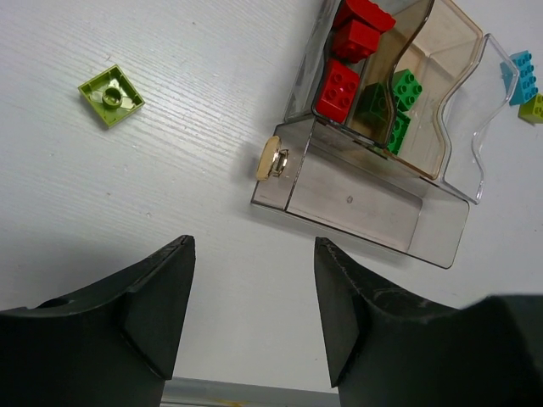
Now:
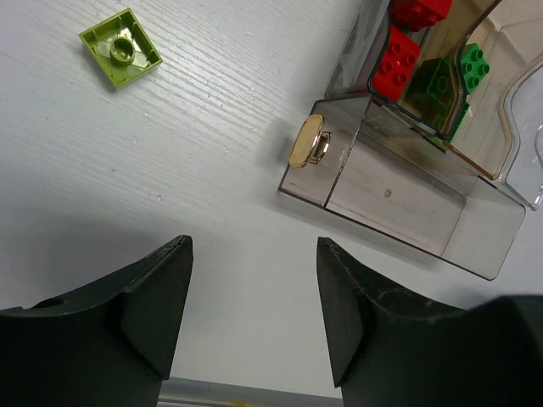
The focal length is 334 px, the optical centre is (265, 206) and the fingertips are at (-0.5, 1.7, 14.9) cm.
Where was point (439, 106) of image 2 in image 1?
[383, 122]
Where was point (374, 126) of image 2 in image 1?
[327, 142]
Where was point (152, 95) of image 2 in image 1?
[138, 130]
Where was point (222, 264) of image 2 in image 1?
[207, 270]
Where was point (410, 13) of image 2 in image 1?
[346, 50]
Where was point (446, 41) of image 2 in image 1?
[383, 69]
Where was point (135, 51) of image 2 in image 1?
[123, 97]
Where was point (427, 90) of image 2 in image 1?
[369, 109]
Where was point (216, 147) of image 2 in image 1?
[194, 169]
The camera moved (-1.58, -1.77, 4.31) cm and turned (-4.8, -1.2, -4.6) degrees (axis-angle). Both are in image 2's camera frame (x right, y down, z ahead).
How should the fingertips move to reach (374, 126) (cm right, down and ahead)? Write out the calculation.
In image 1: (327, 142)
Lens distortion: small
Corrected for the turn = (327, 142) rotated by (4.8, 1.2, 4.6) degrees = (342, 118)
Shift in x = 342 - 374 = -32 px
Pixels from centre = 342 - 265 = 77 px
Depth = (focal length * move right - pixels from centre * move ahead) / shift = (334 * (-1.58) - 77 * 4.31) / (-32) = (-527.72 - 331.87) / (-32) = -859.59 / (-32) = 26.9 cm
Right of the camera = (x - centre x) * depth / focal length = (374 - 265) * 26.9 / 334 = 8.8 cm
Down from the camera = (y - centre y) * depth / focal length = (126 - 206) * 26.9 / 334 = -6.4 cm
From the fingertips = (right, down, depth) - fingertips = (8.8, -6.4, 26.9) - (-0.5, 1.7, 14.9) = (9.3, -8.1, 12.0) cm
Between the fingers? no
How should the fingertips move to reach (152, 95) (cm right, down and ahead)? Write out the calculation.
In image 1: (138, 130)
Lens distortion: small
Corrected for the turn = (138, 130) rotated by (4.8, 1.2, 4.6) degrees = (151, 91)
Shift in y = 91 - 95 = -4 px, too small to triangulate
Depth ≈ 21.6 cm
Right of the camera ≈ -7.4 cm
Down from the camera ≈ -7.3 cm
From the fingertips = (right, down, depth) - fingertips = (-7.4, -7.3, 21.6) - (-0.5, 1.7, 14.9) = (-6.9, -9.0, 6.7) cm
Between the fingers? no
